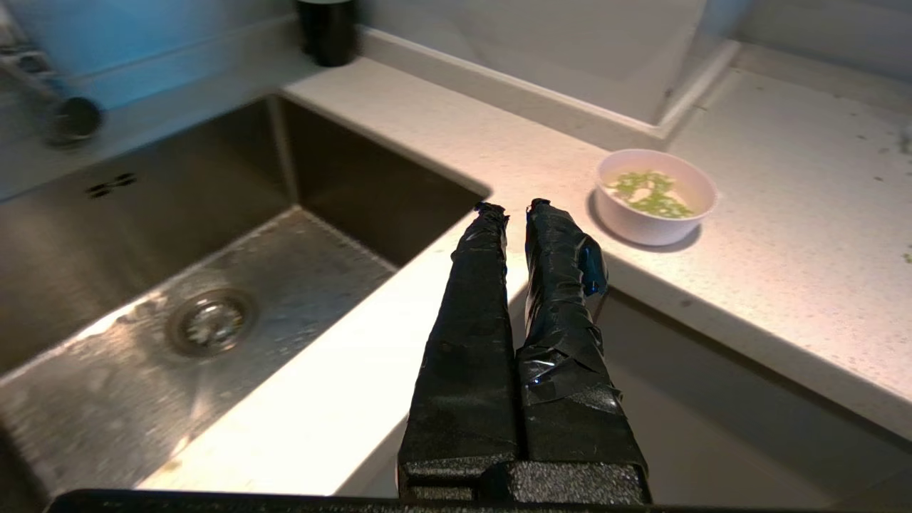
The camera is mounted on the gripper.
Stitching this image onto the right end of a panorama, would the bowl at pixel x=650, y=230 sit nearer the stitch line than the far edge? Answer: no
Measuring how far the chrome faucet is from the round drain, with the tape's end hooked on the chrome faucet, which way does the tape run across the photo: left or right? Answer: right
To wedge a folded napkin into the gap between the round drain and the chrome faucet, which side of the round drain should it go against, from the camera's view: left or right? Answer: left
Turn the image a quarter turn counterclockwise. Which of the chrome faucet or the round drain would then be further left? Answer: the chrome faucet
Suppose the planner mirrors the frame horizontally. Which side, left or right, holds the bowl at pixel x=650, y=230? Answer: left
